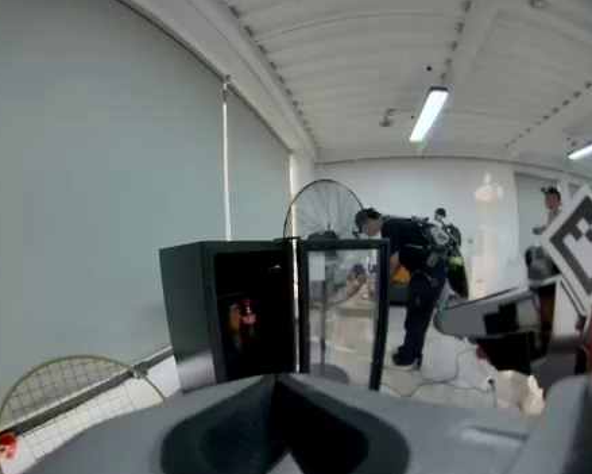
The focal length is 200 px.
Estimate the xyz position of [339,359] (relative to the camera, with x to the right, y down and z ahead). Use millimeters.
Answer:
(221, 574, 853)

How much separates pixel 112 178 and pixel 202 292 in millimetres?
779

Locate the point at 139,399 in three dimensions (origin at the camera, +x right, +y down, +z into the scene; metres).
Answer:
(-0.673, 0.684, 0.546)

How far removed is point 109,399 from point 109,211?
0.863 m

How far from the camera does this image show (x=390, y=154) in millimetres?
3835

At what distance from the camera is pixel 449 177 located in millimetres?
3495

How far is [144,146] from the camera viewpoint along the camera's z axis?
90.5cm

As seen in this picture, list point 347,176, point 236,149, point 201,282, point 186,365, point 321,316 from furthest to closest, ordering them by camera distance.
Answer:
point 347,176
point 236,149
point 321,316
point 186,365
point 201,282

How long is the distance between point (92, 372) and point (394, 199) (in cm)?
448.5

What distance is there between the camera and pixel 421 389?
1172 mm

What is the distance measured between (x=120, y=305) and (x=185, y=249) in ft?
1.895

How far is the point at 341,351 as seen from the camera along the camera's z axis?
85.4 cm

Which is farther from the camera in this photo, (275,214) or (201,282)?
(275,214)

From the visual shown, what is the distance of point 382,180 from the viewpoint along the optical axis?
392.6 cm

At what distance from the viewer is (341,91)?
243.5 centimetres

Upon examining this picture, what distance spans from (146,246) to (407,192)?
13.623 feet

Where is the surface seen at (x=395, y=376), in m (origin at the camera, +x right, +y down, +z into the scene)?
(0.861, 1.096, 1.363)

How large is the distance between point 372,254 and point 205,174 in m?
1.232

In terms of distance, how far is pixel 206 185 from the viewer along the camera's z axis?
1397 millimetres

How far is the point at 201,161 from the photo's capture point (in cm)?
135.1

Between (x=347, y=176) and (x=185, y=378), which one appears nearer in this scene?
(x=185, y=378)

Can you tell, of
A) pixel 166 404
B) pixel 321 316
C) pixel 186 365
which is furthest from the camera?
pixel 321 316
